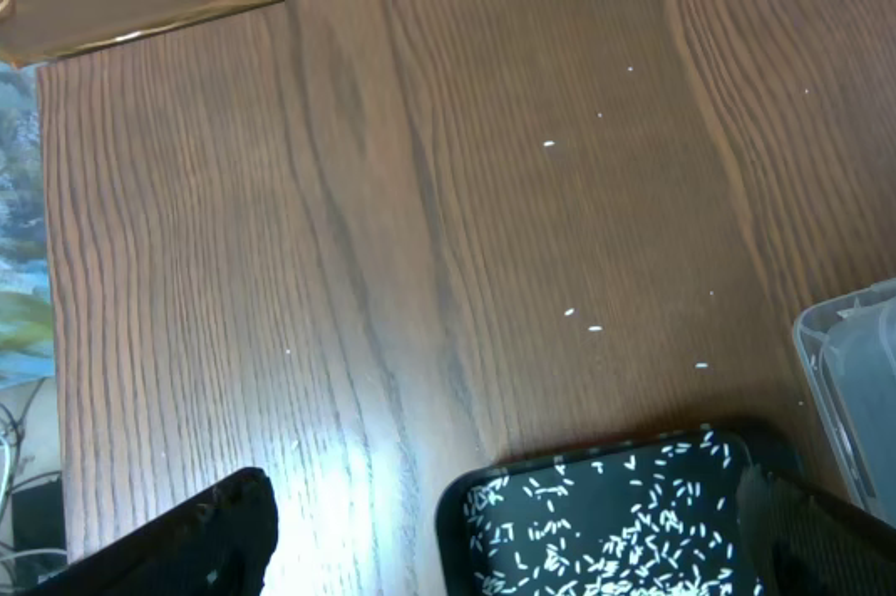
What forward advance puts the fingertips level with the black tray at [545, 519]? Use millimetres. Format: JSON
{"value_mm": 153}
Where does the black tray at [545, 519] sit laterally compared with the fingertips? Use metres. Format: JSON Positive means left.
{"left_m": -0.025}
